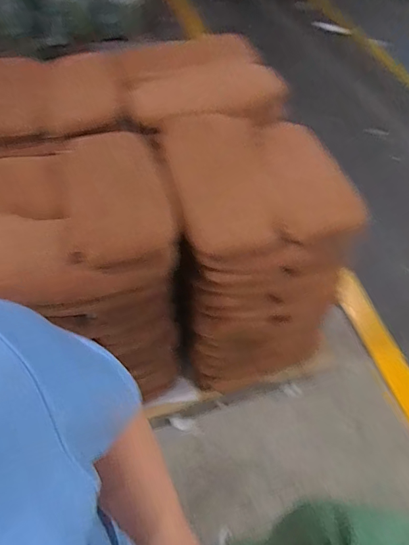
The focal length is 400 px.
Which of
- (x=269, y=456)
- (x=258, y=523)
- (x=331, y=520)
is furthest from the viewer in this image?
(x=269, y=456)

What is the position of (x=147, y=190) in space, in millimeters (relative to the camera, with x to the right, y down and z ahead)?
(-148, -214, 1044)

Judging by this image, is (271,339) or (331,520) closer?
(331,520)

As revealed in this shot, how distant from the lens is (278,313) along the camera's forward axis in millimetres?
1121

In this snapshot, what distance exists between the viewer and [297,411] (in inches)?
56.70

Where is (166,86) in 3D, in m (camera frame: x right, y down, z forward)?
(-0.123, -0.594, 1.282)

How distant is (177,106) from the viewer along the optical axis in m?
1.315

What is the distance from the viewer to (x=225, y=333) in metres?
1.175

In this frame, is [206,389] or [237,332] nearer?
[237,332]

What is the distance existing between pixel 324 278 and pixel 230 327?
0.300 m

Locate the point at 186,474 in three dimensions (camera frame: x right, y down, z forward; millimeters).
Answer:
(-61, 681, 1355)

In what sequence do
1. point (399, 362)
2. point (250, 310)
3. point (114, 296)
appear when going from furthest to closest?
point (399, 362)
point (250, 310)
point (114, 296)

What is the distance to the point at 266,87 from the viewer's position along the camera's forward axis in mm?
1242

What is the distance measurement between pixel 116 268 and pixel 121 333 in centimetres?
23.9

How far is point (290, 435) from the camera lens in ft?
4.547

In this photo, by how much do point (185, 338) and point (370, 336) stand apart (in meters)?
0.836

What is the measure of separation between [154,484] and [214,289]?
2.138ft

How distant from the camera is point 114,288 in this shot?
882 mm

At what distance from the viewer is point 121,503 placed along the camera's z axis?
1.310 ft

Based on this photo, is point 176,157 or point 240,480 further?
point 240,480

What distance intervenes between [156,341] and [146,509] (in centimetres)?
70.0

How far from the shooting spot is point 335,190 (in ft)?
3.138

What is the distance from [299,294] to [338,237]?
0.692 feet
